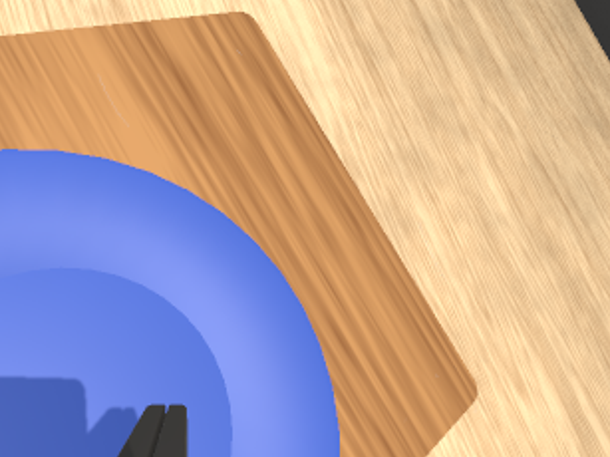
Which of the spot at 541,185 or the plate at 16,396 is the shorter distance from the camera?
plate at 16,396
Give the depth of the spot at 465,128 relative to the camera. Give it in metres. Number only.
0.399
Compute the depth of the spot at 503,275 in camera coordinates. Give it in metres. Number only.
0.349
How far apart, point to point, are the spot at 465,128 and the plate at 16,396? Give it in metres. Number only.
0.355
distance camera the spot at 122,213
Give it in metres. Number only.
0.199
camera distance: the spot at 587,181 less than the spot at 76,217? Write 1 for yes and 0 for no.
0
